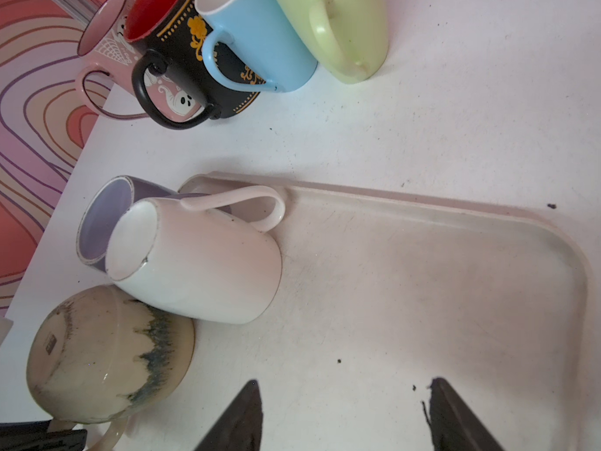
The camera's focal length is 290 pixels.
Sweeping upward from the bottom border of the picture, would the white mug at pixel (198, 262) be reached before the green mug at pixel (332, 2)?
Yes.
Starting at the green mug at pixel (332, 2) in the picture, which horizontal direction leads toward the white mug at pixel (198, 262), left or right?
Left.
If the photo were rotated 180 degrees, which side of the green mug at pixel (332, 2) would the white mug at pixel (198, 262) be on, left or right?
Right.
If each half of the frame held a separate inventory, which half's inventory, left or right, would contain the pink mug at pixel (108, 55)?
Left.
